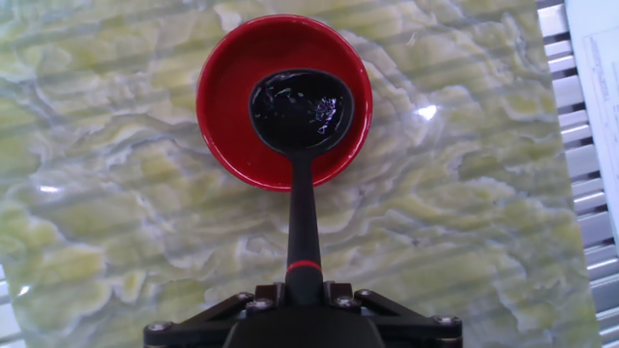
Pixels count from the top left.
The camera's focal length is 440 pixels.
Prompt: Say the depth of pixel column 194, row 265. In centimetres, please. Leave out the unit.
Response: 45.5

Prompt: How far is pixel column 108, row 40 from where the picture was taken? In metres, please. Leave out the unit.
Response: 0.436

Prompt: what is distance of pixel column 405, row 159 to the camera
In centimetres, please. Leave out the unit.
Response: 47.4

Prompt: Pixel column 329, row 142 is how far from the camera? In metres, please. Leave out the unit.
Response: 0.296

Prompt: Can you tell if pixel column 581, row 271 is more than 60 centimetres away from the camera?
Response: no

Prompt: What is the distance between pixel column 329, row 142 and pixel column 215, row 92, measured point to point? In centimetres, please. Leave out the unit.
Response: 16.6

